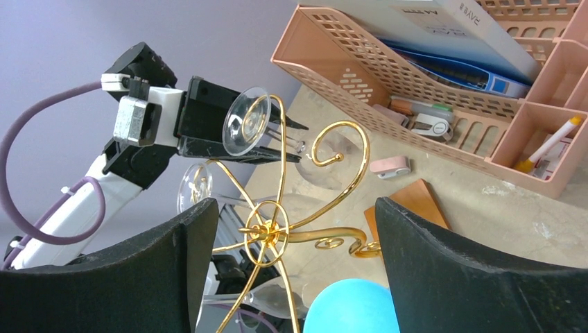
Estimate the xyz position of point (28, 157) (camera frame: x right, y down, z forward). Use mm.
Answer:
(-536, -27, 589)

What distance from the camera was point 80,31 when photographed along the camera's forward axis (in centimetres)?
54.7

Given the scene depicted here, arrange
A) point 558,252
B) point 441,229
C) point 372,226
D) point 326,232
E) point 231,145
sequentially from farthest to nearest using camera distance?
point 372,226, point 558,252, point 326,232, point 231,145, point 441,229

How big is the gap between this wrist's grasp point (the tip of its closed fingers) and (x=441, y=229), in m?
0.07

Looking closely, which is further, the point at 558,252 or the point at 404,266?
the point at 558,252

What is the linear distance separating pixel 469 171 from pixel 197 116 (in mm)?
402

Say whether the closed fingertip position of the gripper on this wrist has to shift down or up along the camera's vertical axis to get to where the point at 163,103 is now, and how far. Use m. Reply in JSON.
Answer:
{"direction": "up", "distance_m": 0.079}

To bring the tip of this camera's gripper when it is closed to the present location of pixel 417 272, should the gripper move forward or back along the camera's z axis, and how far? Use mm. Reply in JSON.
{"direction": "back", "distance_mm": 53}

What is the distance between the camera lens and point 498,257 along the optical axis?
0.08m

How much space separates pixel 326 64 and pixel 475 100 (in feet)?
0.74

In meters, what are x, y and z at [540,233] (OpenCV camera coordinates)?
(0.309, 0.079, 0.382)

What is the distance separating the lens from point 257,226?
26.8cm

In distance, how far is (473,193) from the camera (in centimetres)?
44.9

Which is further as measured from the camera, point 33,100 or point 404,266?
point 33,100

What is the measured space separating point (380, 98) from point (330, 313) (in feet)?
1.56

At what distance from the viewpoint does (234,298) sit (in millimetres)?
591

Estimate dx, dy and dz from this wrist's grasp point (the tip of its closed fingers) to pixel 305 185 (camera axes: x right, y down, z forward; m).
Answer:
(0.015, 0.017, 0.547)

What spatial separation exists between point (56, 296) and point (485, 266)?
0.08 m

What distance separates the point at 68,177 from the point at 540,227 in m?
0.85

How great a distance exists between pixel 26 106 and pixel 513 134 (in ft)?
2.62

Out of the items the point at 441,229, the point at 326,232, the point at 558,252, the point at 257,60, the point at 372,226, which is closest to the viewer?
the point at 441,229

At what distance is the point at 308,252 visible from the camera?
25.08 inches

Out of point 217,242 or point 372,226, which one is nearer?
point 372,226

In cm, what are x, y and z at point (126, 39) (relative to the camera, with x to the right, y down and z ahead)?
(-34.3, -26.0, 58.9)

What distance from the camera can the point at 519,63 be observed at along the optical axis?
342 mm

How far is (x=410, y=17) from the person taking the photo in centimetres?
29.3

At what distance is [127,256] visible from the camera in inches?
2.95
